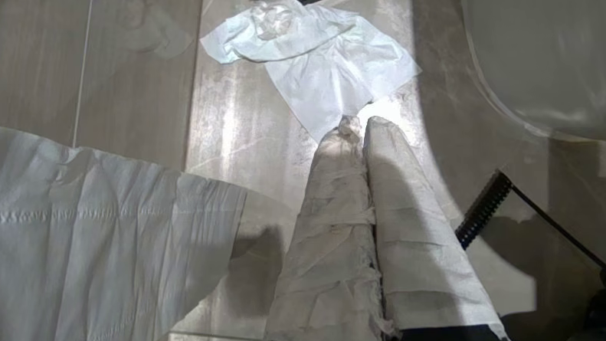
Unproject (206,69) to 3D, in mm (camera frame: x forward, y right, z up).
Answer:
(661, -128, 134)

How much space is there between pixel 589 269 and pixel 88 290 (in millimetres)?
642

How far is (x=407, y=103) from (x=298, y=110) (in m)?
0.143

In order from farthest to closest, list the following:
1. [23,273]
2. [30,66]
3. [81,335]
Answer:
[30,66], [81,335], [23,273]

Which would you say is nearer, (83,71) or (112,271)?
(112,271)

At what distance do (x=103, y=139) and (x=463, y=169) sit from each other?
1.444ft

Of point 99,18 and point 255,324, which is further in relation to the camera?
point 255,324

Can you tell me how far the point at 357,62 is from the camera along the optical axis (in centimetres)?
64.1

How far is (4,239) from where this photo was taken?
144mm

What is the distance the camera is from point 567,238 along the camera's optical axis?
644 millimetres

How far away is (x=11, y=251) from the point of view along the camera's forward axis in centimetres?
14.8

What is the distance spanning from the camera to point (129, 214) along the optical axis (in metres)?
0.236

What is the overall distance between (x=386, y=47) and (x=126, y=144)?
0.353m

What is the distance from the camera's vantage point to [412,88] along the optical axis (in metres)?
0.651

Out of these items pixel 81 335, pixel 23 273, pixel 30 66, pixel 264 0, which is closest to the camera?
pixel 23 273

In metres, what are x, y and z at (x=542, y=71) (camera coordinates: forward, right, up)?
(0.550, 0.267, 0.110)

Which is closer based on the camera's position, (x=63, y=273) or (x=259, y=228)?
(x=63, y=273)

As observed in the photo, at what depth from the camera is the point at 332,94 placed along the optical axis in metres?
0.643

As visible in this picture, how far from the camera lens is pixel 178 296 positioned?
0.346 metres

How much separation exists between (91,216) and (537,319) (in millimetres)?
617

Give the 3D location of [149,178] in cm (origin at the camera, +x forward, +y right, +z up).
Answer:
(25.2, -7.7, -0.4)

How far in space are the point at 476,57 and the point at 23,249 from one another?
60.8cm

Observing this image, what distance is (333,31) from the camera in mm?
639
